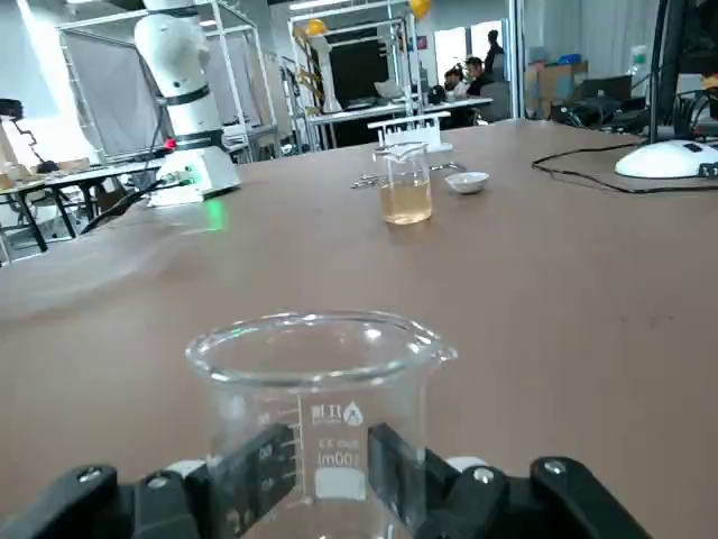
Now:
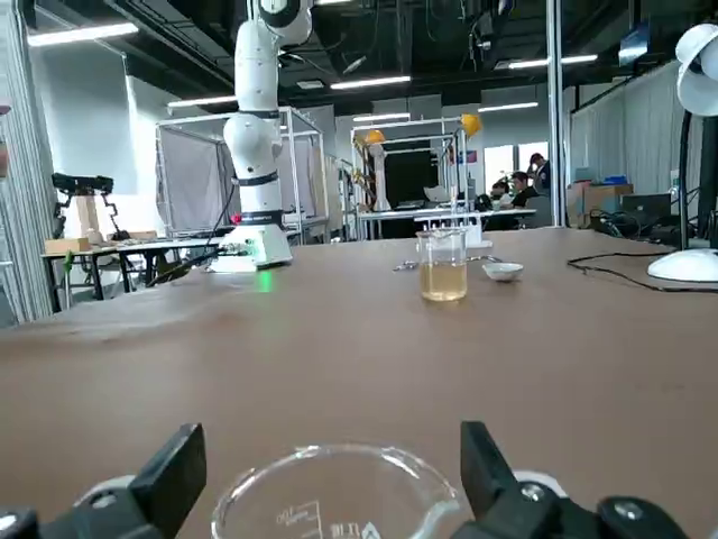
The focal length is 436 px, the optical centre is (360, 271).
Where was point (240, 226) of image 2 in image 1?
[177, 151]
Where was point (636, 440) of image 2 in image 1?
[633, 394]
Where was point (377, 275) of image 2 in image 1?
[335, 196]
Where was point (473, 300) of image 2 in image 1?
[440, 219]
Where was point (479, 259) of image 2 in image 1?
[441, 169]
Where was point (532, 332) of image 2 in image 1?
[506, 258]
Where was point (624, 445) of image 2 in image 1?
[621, 401]
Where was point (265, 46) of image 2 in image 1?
out of view
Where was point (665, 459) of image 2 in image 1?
[666, 416]
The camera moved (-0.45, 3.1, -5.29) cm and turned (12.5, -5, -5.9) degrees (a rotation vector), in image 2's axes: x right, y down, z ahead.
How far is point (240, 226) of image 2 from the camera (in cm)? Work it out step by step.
Match in image 1: (177, 151)
Lens distortion: small
With the camera's turn undone = (177, 151) rotated by (-12.5, 5, 5.9) degrees = (234, 236)
Disparity in y = 236 - 226 = 10 px
Pixels from centre = 236 - 271 = -35 px
Depth = (focal length · move down - pixels from centre · move ahead) / disparity = (436 · 3.1 - (-35) · (-5.29)) / 10 = (1351.6 - 185.15) / 10 = 1166.45 / 10 = 116.6 cm
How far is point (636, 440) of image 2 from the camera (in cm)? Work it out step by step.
Match in image 1: (633, 394)
Lens distortion: small
With the camera's turn undone = (633, 394) rotated by (-12.5, 5, 5.9) degrees = (700, 554)
Disparity in y = 554 - 440 = 114 px
Pixels from centre = 554 - 271 = 283 px
Depth = (focal length · move down - pixels from centre · move ahead) / disparity = (436 · 3.1 - 283 · (-5.29)) / 114 = (1351.6 - (-1497.07)) / 114 = 2848.67 / 114 = 25.0 cm
